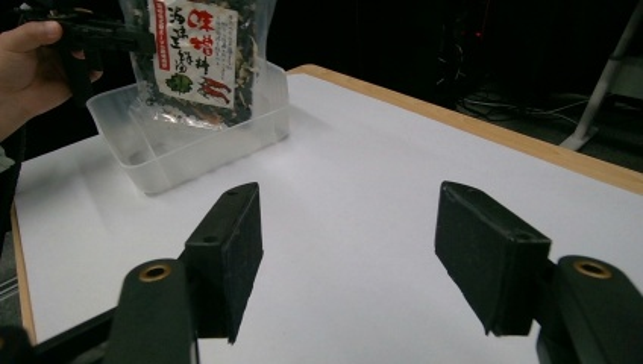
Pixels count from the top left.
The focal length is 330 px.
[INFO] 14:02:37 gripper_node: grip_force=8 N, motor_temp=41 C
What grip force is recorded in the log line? 8 N
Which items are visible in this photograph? Gripper jaws, a plastic container, a food packet, a hand holding a black device, and a table
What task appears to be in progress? Placing a packet into, or removing it from, a container
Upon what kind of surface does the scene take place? A white tabletop with a wood-coloured edge
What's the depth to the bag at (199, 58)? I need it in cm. 38.9
